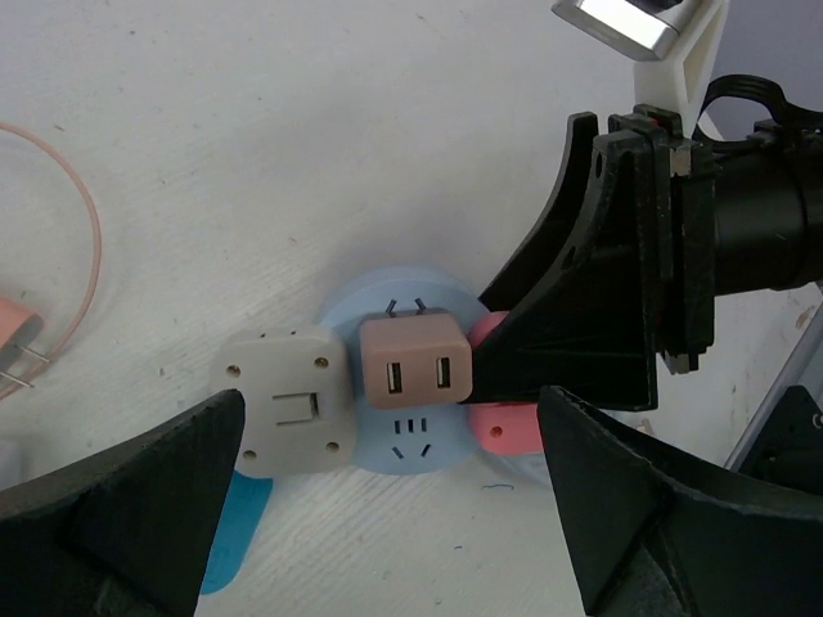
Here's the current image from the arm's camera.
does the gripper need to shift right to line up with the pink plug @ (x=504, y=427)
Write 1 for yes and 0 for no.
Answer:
1
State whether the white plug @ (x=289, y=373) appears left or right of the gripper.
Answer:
Left for the white plug @ (x=289, y=373).
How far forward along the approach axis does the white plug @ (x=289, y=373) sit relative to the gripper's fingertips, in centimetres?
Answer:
Something like 3.5 cm.
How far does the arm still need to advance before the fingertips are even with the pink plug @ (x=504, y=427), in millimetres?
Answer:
30 mm along the approach axis.
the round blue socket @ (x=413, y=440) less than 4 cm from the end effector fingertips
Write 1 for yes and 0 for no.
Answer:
0
